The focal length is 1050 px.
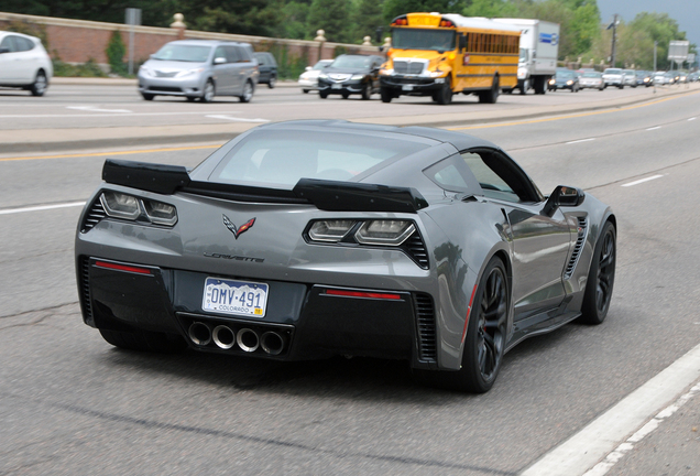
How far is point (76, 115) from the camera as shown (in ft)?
74.2

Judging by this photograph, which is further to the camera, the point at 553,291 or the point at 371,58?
the point at 371,58

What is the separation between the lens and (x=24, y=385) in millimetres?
4914

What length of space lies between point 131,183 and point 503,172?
7.59 feet

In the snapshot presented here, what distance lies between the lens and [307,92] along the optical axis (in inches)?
1827

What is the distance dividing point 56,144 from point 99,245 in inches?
485

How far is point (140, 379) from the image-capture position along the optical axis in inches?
199

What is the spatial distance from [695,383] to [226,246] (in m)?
2.60

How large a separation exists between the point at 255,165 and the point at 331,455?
1.91 metres

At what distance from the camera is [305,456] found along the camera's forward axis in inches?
159

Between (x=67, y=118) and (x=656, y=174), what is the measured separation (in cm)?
1169

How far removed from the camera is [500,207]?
551cm

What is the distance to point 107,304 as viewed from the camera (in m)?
5.03

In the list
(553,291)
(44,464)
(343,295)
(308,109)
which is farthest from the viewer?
(308,109)

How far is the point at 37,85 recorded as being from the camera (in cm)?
2908

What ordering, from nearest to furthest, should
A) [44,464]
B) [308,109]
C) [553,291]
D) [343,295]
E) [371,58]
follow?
[44,464], [343,295], [553,291], [308,109], [371,58]

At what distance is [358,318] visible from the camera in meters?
4.63

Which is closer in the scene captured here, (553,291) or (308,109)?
(553,291)

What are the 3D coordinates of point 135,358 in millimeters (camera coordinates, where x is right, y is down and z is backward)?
(-1109, 625, -5461)

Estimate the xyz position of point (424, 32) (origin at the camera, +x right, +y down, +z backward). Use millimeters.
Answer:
(2578, -7123, -36562)

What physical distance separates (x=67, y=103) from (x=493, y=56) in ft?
63.5

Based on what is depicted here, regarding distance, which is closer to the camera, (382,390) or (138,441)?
(138,441)

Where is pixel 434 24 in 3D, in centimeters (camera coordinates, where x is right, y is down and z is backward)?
(292, -739, -3656)
